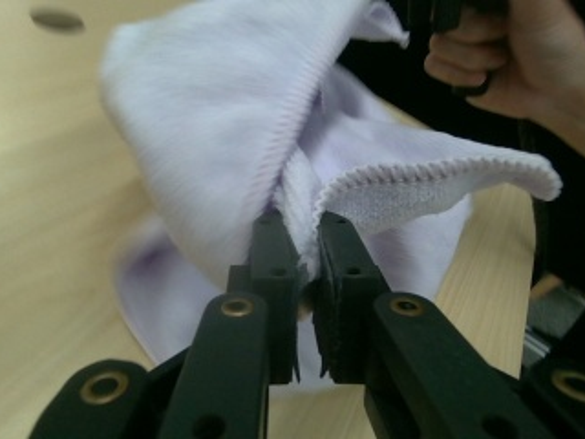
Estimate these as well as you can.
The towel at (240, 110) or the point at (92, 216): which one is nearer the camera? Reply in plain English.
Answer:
The towel at (240, 110) is closer.
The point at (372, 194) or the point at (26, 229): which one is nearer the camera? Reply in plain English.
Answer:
The point at (372, 194) is closer.
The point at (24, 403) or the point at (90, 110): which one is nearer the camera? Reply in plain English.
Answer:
The point at (24, 403) is closer.
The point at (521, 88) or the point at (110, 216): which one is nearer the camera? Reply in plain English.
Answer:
The point at (110, 216) is closer.
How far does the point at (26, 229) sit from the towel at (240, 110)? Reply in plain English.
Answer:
I'd say 17.4 cm.
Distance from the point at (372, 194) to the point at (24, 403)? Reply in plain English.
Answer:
I get 17.4 cm.
